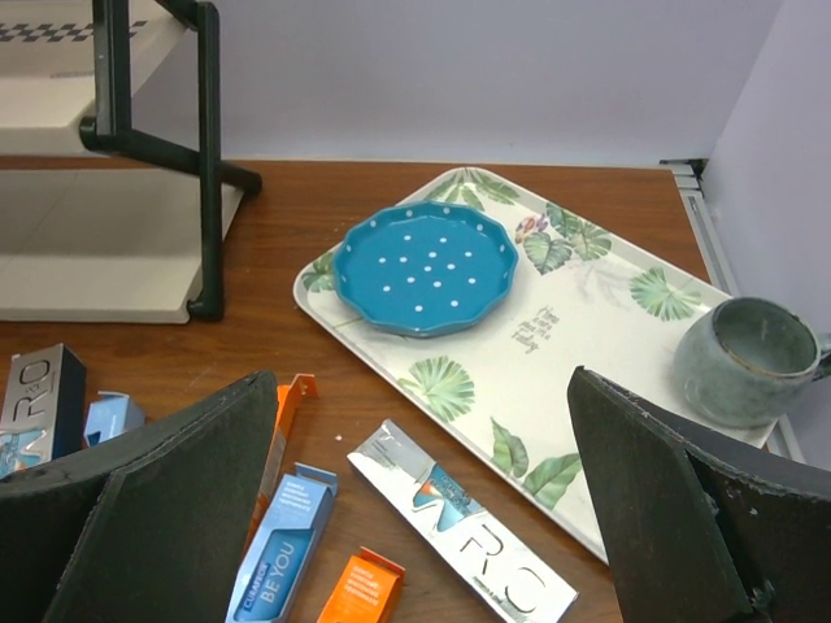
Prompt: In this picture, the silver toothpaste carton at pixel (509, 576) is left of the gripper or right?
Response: right

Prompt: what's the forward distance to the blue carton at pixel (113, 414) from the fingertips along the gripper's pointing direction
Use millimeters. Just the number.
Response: 131

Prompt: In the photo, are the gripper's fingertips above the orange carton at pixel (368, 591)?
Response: yes

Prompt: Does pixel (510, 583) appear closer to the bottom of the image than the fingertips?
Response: yes

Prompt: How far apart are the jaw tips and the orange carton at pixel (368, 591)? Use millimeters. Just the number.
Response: 260

